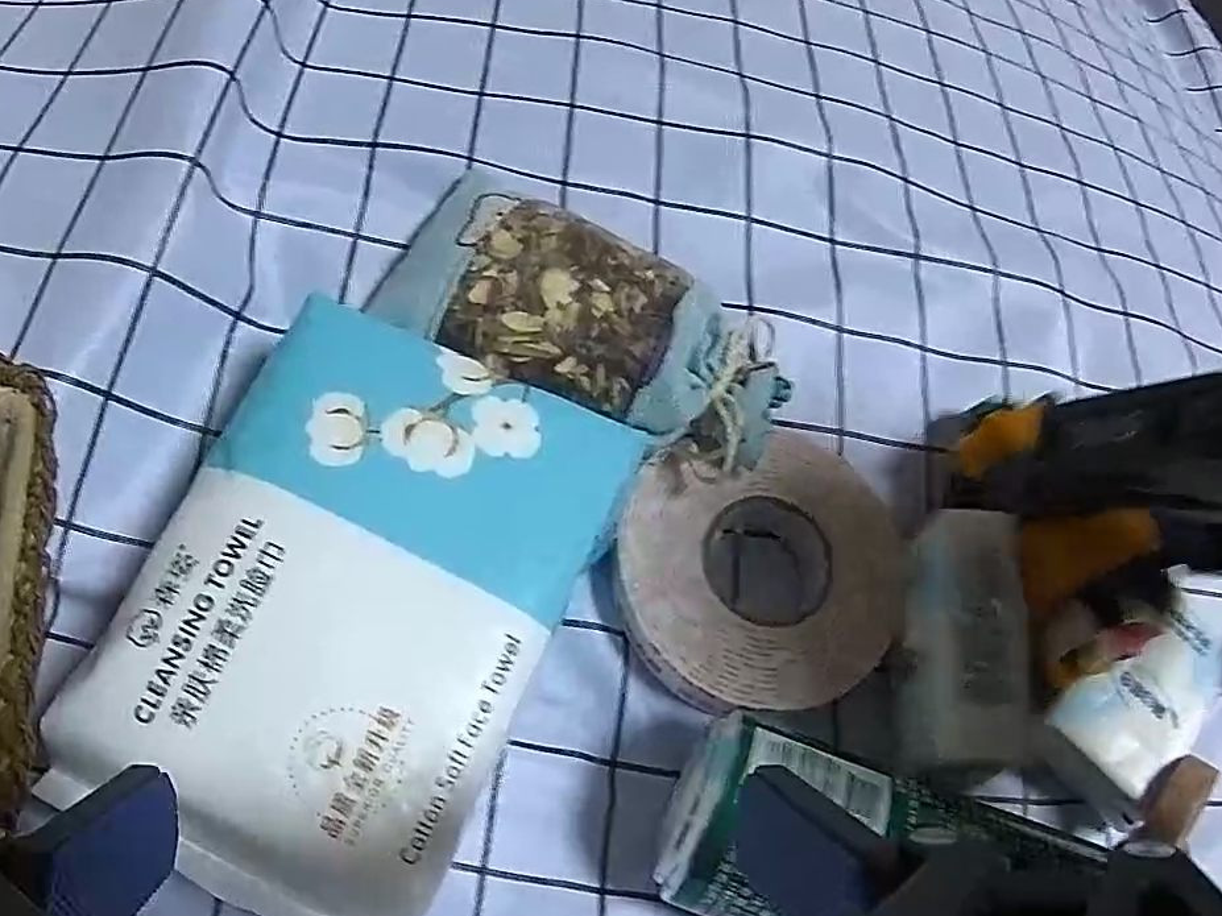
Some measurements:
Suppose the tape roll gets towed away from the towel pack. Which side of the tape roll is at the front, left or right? Right.
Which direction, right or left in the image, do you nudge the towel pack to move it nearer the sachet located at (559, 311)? Right.
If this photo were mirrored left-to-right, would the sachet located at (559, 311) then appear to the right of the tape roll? Yes.
